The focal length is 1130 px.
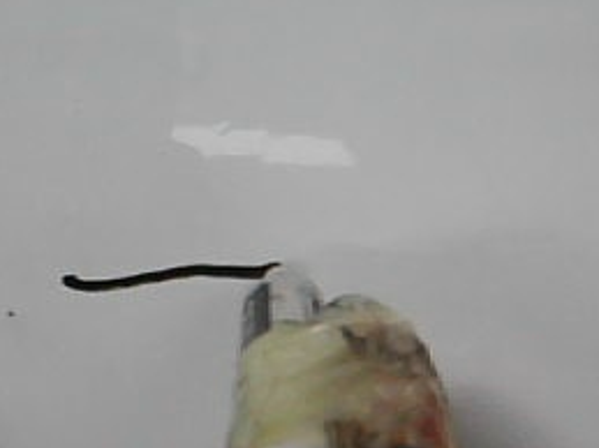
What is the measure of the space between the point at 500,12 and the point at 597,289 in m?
0.049

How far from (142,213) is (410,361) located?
0.376 ft

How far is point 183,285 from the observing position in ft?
0.762

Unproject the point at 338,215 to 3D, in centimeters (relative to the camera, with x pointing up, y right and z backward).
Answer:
(0.1, 0.7, -21.0)

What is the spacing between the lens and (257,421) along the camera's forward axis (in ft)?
0.389

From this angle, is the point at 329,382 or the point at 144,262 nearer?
the point at 329,382

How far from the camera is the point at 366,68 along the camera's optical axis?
8.06 inches

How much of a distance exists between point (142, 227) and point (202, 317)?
2.3 cm

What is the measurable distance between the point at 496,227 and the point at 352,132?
0.032 m

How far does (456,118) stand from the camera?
7.72 inches

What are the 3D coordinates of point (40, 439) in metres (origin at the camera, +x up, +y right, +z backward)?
(-0.050, -0.059, -0.259)

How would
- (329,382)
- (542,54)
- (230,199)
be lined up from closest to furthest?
(329,382) → (542,54) → (230,199)

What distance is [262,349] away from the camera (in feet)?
0.444

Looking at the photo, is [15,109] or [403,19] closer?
[403,19]

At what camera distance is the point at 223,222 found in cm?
22.5

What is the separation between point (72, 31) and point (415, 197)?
88 millimetres

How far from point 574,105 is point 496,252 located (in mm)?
28

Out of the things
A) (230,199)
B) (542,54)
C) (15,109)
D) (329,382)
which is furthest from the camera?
(15,109)

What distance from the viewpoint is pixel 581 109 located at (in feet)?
0.605

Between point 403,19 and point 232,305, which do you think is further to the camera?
point 232,305

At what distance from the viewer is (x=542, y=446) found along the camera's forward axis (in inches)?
7.61

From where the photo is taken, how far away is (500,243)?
0.635 feet

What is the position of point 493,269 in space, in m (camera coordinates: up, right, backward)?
(-0.008, 0.033, -0.195)
